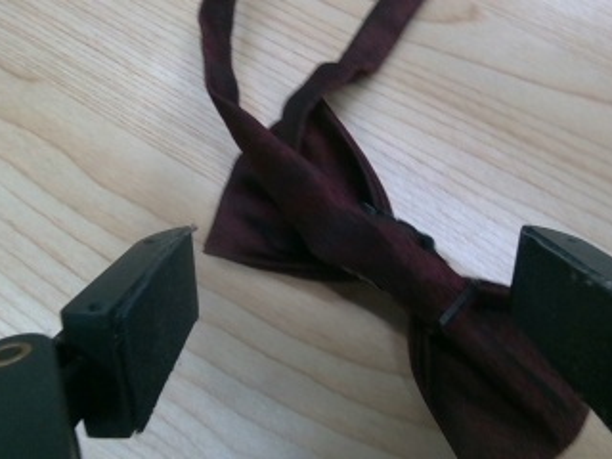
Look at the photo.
Operator: Please tell me the depth of the spot at pixel (x=507, y=293) as seen from the camera. Use inches. Roughly is fine.
Robot: around 4 inches
Operator: Please tell me the depth of the spot at pixel (x=119, y=285) as seen from the camera. Use inches. Roughly is fine.
Robot: around 3 inches
Operator: Please tell me the depth of the spot at pixel (x=601, y=274) as seen from the camera. Use inches. Roughly is fine.
Robot: around 3 inches
Operator: Please tell me the depth of the spot at pixel (x=534, y=73) as seen from the camera. Use inches. Roughly is fine.
Robot: around 5 inches
